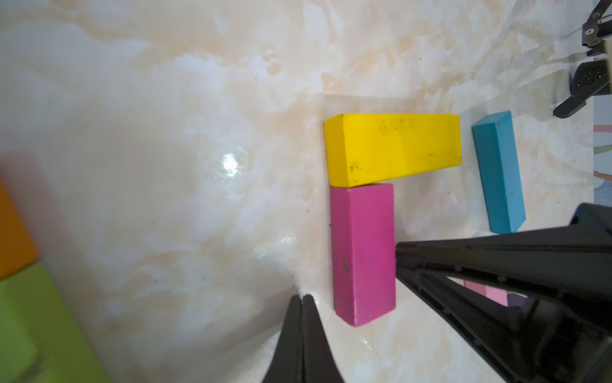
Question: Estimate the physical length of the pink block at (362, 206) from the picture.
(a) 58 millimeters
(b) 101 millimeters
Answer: (a) 58 millimeters

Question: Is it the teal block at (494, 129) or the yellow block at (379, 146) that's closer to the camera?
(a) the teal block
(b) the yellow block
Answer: (b) the yellow block

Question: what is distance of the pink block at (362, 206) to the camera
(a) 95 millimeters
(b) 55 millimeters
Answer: (a) 95 millimeters

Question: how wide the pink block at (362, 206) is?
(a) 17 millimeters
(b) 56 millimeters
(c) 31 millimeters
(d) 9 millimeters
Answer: (c) 31 millimeters

